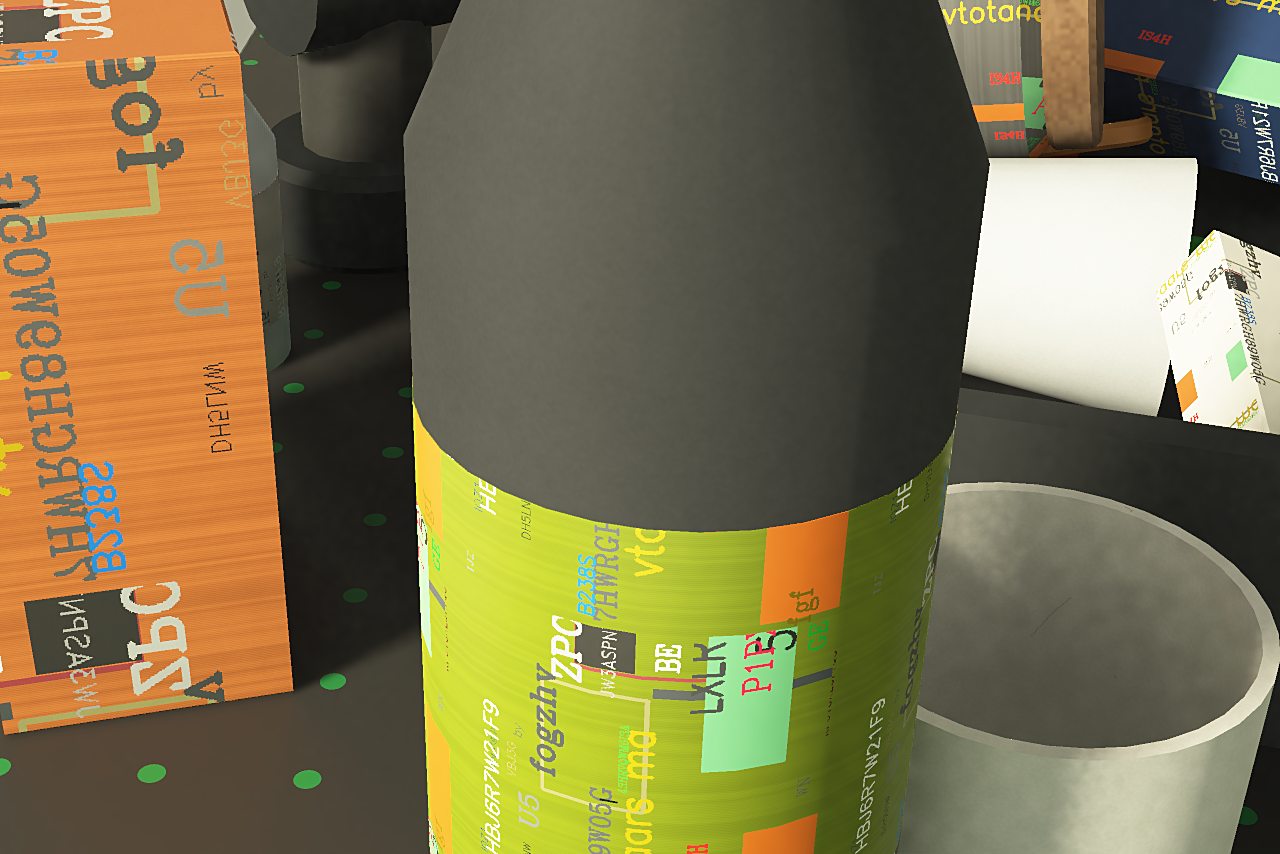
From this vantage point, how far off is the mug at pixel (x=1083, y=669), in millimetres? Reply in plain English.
The camera is 392 millimeters from the mug at pixel (x=1083, y=669).
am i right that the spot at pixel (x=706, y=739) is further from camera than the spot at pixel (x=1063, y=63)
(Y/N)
N
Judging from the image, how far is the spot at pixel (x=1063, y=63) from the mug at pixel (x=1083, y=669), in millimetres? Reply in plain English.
Around 197 millimeters, point to point.
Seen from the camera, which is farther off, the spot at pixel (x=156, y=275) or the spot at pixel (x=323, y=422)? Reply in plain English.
The spot at pixel (x=323, y=422).
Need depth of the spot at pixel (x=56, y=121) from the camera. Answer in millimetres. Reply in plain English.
352 millimeters from the camera.
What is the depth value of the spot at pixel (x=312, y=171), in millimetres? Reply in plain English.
Depth: 608 millimeters.
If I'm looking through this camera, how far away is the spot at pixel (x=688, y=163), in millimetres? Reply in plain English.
It's 210 millimeters away.
